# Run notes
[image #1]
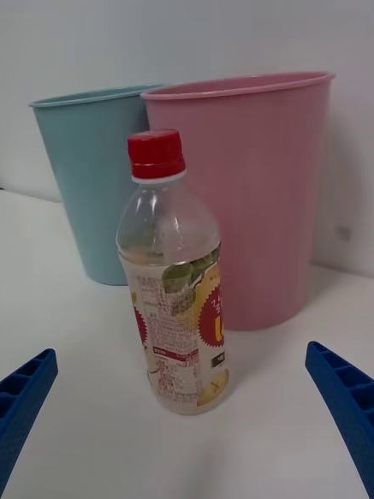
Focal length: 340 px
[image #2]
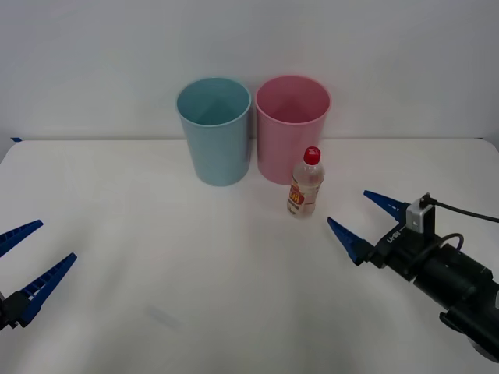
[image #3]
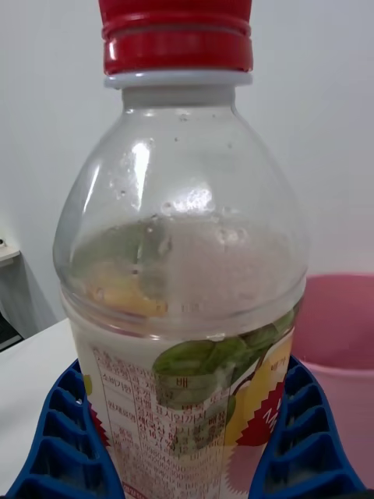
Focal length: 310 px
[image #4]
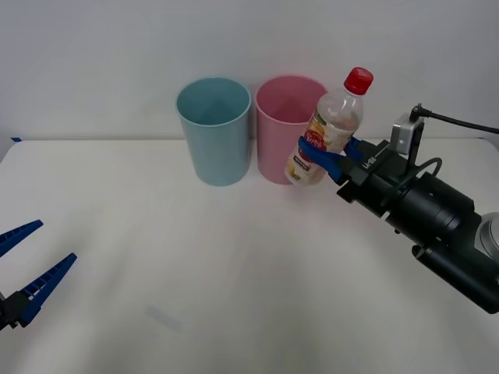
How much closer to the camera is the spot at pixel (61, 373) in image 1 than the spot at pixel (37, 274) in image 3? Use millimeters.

1082 mm

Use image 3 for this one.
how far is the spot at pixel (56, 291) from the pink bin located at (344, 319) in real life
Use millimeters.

1162 mm

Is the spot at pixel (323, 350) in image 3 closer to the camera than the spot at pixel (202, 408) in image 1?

No

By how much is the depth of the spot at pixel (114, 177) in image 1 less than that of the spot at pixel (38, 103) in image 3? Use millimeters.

403 mm

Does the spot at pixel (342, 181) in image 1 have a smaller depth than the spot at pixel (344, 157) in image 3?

No

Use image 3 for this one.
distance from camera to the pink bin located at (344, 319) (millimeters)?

344 mm

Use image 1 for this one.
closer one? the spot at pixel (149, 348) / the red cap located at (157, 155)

The red cap located at (157, 155)

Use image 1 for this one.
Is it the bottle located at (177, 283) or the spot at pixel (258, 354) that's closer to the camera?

The bottle located at (177, 283)

